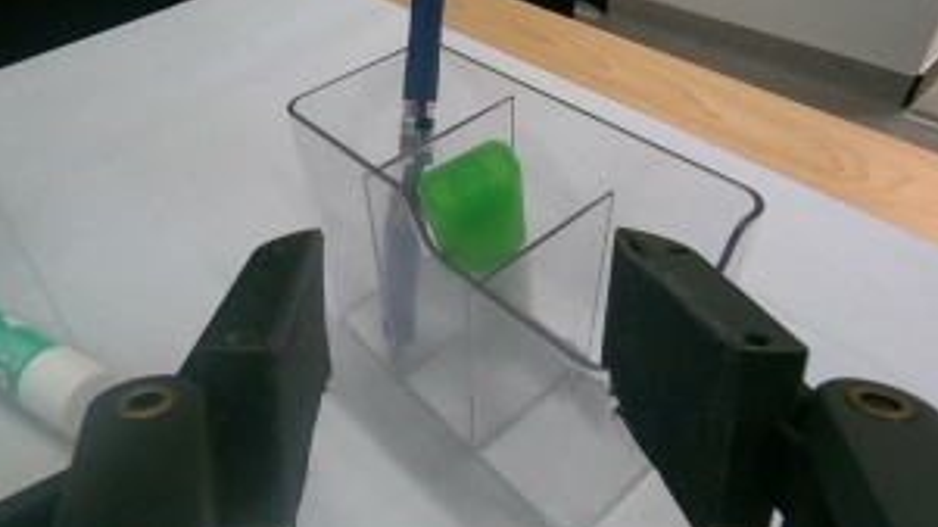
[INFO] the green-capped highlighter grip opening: 2.3 cm.
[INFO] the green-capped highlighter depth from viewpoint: 15.4 cm.
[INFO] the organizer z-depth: 17.8 cm.
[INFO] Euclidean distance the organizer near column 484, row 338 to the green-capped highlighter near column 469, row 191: 4.4 cm.
